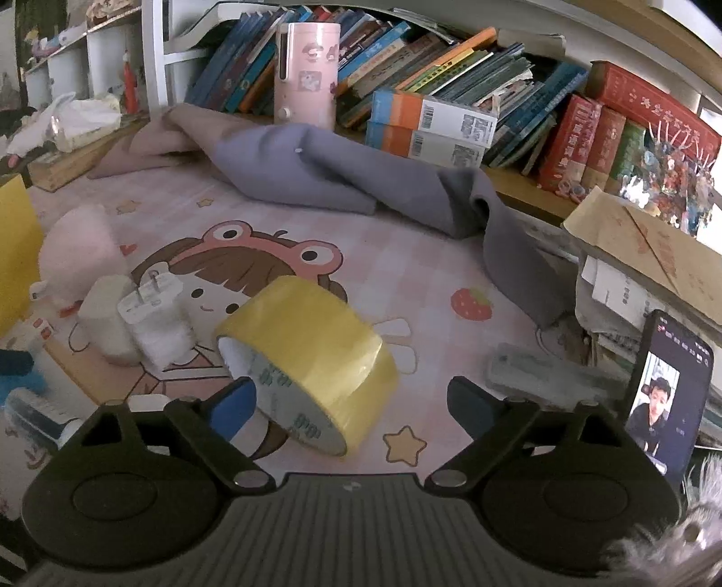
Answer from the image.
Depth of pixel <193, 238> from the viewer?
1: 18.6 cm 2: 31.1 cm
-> 2
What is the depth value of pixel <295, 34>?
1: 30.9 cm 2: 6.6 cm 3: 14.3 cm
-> 1
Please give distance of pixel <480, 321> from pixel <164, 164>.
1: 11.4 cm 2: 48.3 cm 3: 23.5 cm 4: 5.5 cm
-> 2
